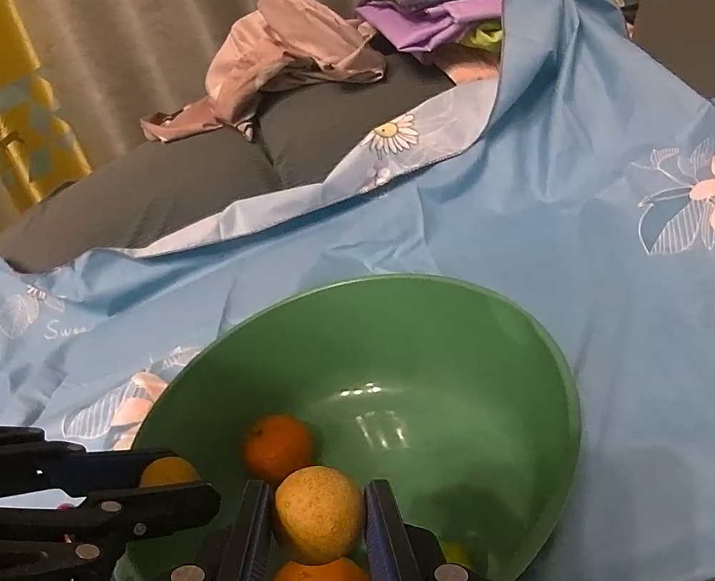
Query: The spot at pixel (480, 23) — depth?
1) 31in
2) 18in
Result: 2) 18in
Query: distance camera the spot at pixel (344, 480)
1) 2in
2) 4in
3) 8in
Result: 2) 4in
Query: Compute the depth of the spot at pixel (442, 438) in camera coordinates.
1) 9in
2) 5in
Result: 1) 9in
